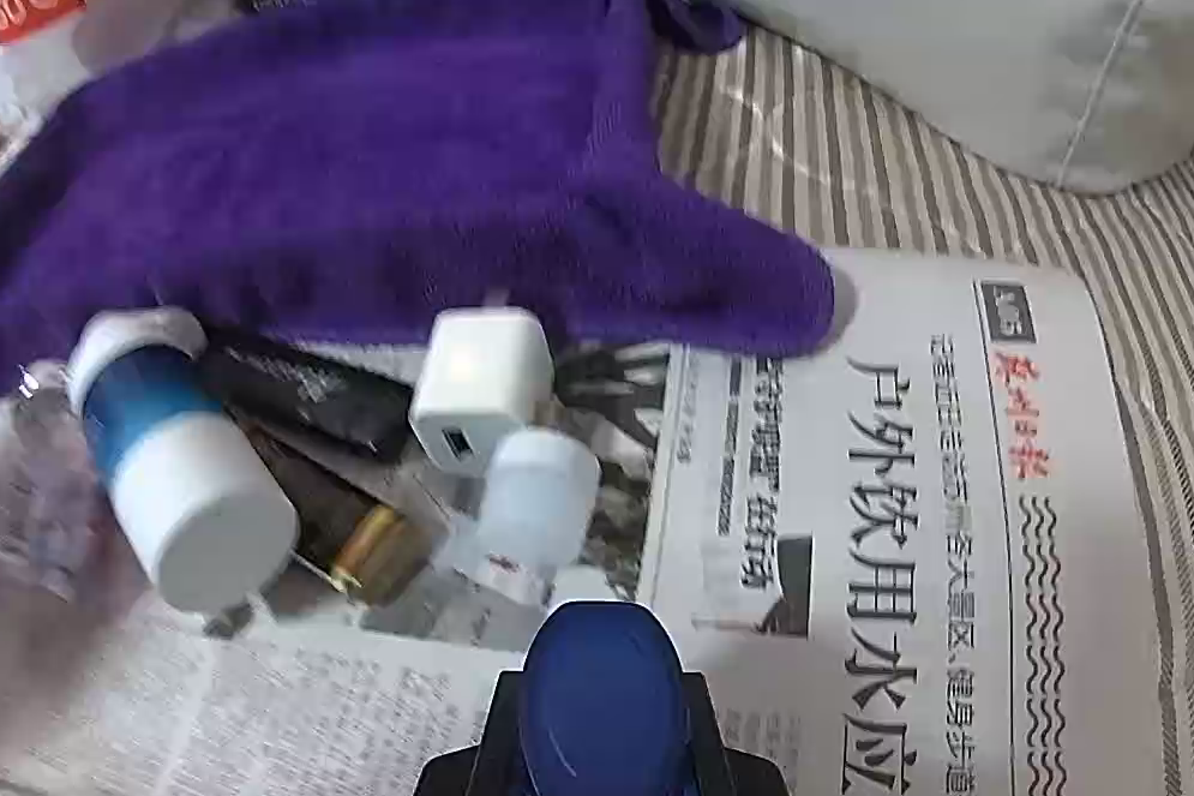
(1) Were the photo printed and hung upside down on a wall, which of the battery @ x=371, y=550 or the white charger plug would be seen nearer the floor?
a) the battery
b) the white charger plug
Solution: b)
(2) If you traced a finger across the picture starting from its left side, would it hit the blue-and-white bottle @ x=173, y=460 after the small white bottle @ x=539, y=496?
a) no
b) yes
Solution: a)
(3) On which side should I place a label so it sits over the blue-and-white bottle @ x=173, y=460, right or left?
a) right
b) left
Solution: b)
